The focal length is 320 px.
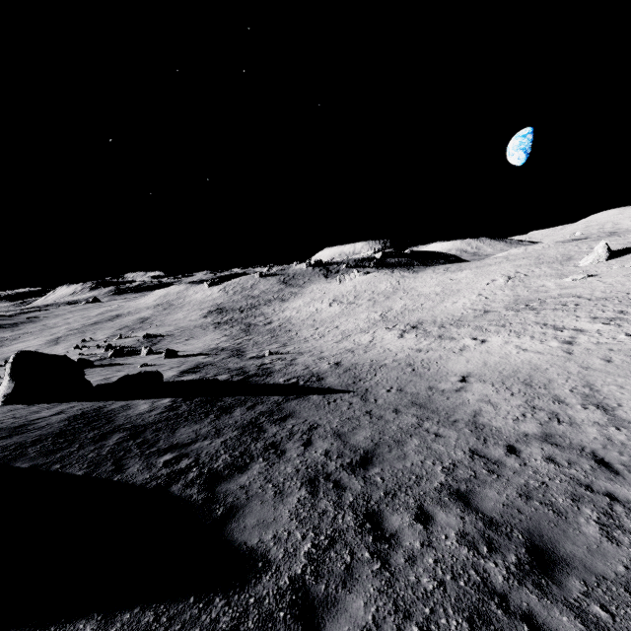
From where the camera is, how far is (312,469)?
8234 millimetres

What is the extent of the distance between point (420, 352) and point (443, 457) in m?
13.7

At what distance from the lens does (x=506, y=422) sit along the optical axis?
34.4ft

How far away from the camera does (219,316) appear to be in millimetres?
72438

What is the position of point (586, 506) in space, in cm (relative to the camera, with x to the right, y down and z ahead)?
(558, 393, 650)

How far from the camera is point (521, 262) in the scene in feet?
150

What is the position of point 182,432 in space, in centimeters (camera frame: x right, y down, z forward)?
(-452, 398, 1075)

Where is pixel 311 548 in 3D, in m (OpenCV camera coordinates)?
(-0.08, 4.18, 5.65)

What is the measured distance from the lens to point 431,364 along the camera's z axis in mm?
18469

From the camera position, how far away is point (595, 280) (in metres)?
29.5

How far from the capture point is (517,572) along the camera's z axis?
505 centimetres

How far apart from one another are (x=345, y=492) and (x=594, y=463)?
20.5 ft

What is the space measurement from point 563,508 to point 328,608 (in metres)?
5.30

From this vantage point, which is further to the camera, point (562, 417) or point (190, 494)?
point (562, 417)

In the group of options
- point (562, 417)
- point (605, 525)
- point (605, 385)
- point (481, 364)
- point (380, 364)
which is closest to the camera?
point (605, 525)

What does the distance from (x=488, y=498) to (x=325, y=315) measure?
47.2 metres

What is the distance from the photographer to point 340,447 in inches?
372

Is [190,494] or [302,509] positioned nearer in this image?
[302,509]

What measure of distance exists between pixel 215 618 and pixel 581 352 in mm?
18596

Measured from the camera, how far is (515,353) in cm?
1769

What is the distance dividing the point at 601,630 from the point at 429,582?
214 centimetres

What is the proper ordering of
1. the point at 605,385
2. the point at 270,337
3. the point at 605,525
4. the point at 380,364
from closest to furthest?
1. the point at 605,525
2. the point at 605,385
3. the point at 380,364
4. the point at 270,337

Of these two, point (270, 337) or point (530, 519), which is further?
point (270, 337)
